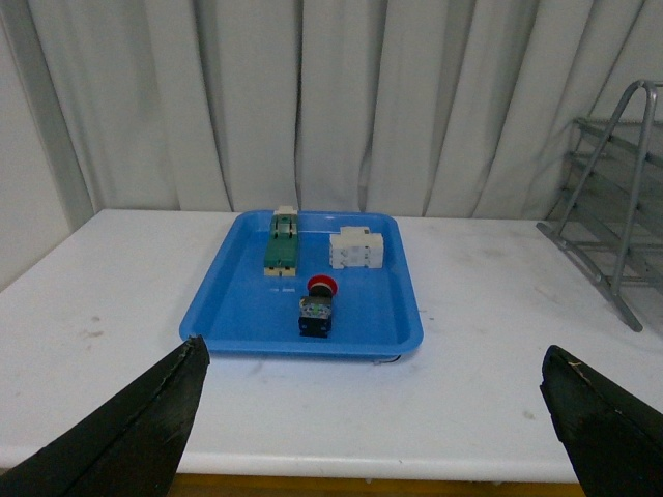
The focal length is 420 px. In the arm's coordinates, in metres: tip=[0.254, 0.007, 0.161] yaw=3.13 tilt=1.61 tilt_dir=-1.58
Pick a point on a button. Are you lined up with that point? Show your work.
Button: at (319, 303)
Spot straight below the gripper: below the image
Offset right in the image: about -0.018 m
Offset up in the image: about 0.317 m
Image right, in the arm's axes = (cos(yaw), sin(yaw)) = (cos(3.13), sin(3.13)) = (-1.000, 0.012)
Image up, in the arm's axes = (-sin(yaw), cos(yaw)) = (-0.012, -1.000)
Move = offset right * image right + offset up * image up = -0.018 * (-1.000, 0.012) + 0.317 * (-0.012, -1.000) = (0.014, -0.317) m
New position = tip + move = (0.254, 0.007) + (0.014, -0.317) = (0.268, -0.310) m
Distance to move = sqrt(0.014^2 + (-0.317)^2) = 0.317 m
Lined up (within 0.02 m)? 0.317 >= 0.02, so no
